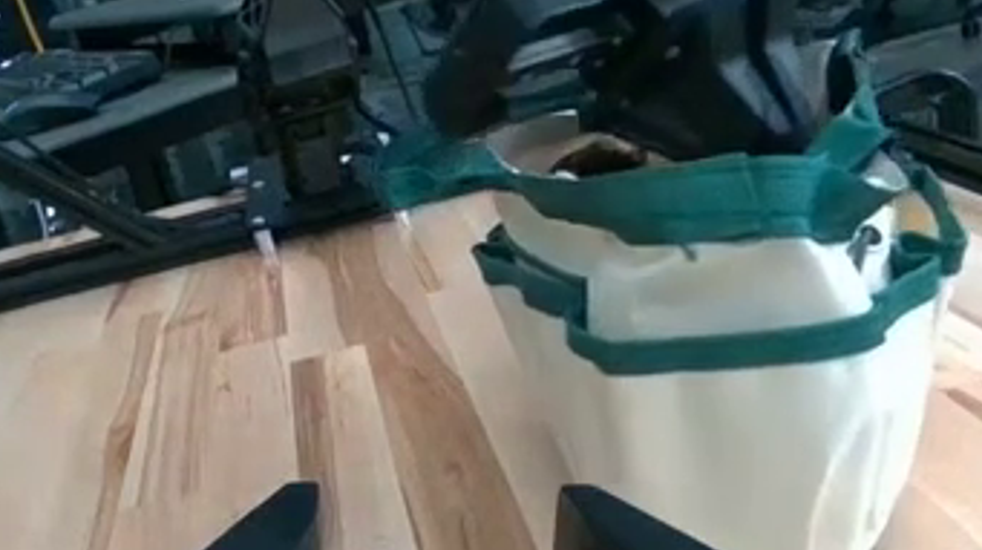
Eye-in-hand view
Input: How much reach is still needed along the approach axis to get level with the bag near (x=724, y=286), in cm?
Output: That'd be 11.9 centimeters.
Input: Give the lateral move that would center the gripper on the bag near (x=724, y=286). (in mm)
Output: My estimate is 76 millimeters right.
